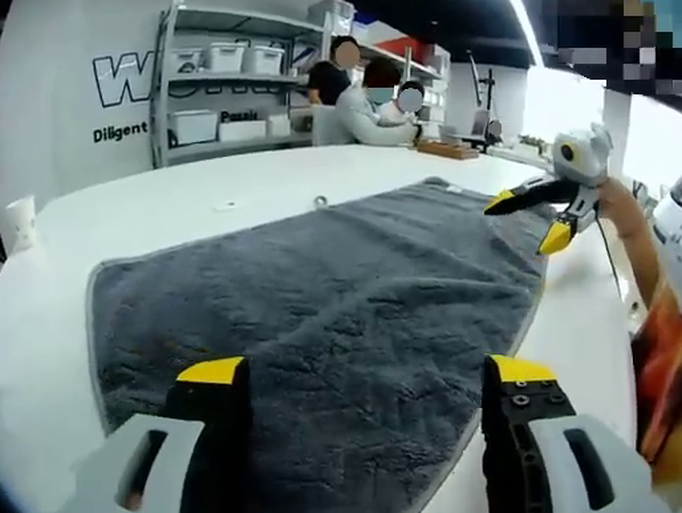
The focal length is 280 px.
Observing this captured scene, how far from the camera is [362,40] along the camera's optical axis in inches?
101.74

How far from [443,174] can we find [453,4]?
13.145 feet

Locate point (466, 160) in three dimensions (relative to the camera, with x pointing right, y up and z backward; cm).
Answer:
(63.6, 48.7, -127.3)

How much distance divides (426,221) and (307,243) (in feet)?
0.634

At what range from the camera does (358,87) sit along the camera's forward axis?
1487 millimetres

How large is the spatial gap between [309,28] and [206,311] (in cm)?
288.4

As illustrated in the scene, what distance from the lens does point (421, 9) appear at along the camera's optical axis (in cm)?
292.3

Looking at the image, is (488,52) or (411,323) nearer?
(411,323)

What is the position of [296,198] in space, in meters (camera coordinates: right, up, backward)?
(-0.081, 0.103, -0.495)

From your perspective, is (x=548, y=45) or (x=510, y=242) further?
(x=548, y=45)

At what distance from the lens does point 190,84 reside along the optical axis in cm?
190.0

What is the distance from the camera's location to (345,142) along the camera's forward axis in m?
1.656

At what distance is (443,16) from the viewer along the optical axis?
304.7cm

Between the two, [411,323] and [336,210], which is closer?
[411,323]

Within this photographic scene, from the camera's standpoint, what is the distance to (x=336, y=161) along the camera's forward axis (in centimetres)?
88.6

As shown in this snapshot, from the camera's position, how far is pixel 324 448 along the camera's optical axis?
0.120m

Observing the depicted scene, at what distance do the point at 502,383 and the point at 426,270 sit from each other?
213 millimetres

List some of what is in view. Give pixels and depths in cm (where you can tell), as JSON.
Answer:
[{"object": "paper cup", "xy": [20, 222]}, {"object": "small ring", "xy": [321, 201]}, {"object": "dark grey towel", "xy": [331, 305], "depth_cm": 23.2}, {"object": "white table", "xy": [132, 205], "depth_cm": 45.5}]
